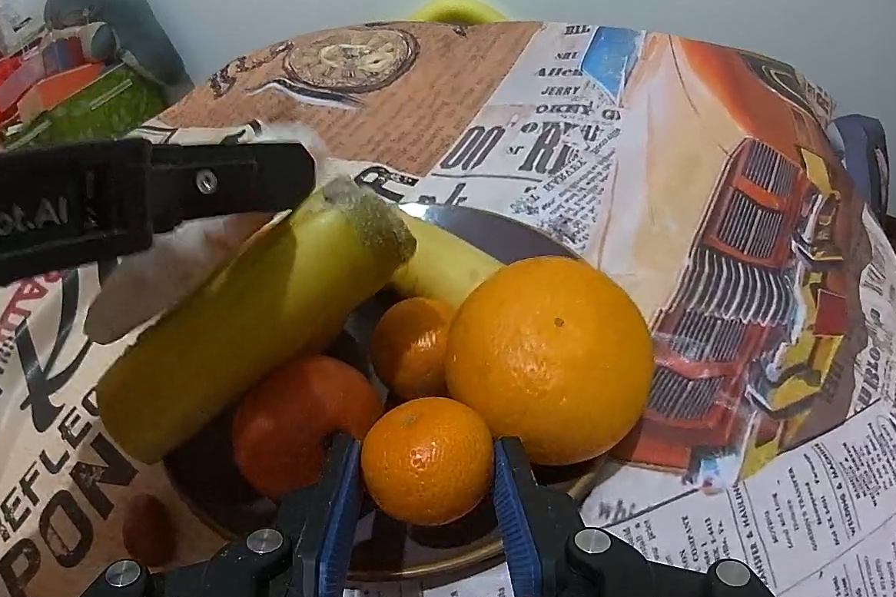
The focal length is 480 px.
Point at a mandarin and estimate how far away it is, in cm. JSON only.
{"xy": [426, 459], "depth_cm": 10.3}
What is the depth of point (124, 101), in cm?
113.4
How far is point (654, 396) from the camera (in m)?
0.161
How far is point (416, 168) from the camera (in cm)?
30.4
